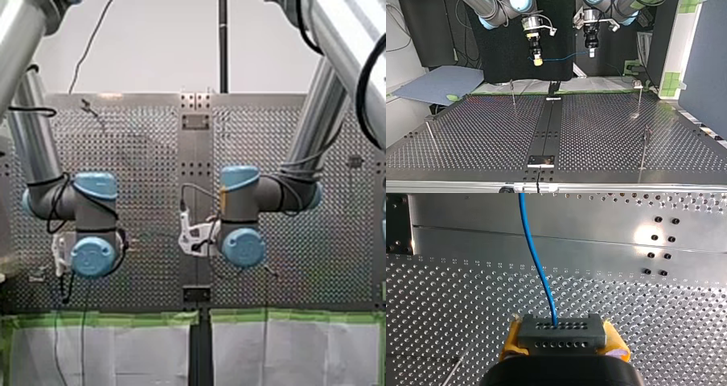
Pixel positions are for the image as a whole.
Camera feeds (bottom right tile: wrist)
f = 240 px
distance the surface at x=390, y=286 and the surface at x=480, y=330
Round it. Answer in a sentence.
They're about 18 centimeters apart.
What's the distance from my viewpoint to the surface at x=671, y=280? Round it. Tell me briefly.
Around 45 centimeters.
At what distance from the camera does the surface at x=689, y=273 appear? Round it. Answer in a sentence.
Its depth is about 44 centimeters.
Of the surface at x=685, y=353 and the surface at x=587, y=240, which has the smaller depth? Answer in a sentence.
That's the surface at x=587, y=240.
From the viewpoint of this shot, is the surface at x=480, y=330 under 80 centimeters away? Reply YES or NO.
YES
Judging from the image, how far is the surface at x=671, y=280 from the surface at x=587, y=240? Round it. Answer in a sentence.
It's about 17 centimeters.
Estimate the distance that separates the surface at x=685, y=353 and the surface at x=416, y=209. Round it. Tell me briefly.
57 centimeters or so.
